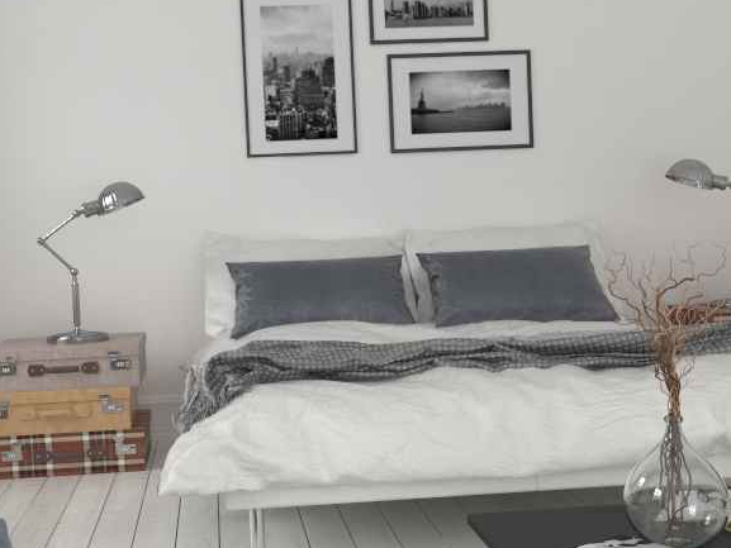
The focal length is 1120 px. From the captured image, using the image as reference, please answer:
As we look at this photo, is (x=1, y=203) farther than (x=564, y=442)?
Yes

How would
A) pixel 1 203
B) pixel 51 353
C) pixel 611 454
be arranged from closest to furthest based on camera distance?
1. pixel 611 454
2. pixel 51 353
3. pixel 1 203

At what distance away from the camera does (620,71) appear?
18.8 feet

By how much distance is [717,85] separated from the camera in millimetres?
5796

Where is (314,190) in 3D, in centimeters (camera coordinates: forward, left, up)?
(554, 25, 41)

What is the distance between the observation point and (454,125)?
18.4ft

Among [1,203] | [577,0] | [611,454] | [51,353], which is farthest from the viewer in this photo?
[577,0]

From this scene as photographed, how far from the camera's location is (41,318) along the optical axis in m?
5.38

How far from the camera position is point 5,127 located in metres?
5.32

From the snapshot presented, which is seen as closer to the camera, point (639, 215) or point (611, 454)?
point (611, 454)

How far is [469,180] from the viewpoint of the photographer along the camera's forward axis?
18.5 ft

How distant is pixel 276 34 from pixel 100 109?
93 cm

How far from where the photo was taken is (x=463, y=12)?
5.59 meters

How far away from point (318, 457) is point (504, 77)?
2948mm

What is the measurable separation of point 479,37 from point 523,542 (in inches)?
141

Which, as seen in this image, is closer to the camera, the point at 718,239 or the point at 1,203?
the point at 1,203

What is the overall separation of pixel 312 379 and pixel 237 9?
7.80 feet

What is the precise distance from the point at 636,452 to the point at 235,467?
117 cm

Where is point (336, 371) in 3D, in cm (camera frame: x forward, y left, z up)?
(372, 10, -32)

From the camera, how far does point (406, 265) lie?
539 centimetres

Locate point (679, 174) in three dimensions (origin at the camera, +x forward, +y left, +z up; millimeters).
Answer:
(5237, -1435, 459)

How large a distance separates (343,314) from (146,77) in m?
1.57

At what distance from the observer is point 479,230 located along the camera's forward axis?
5.41m
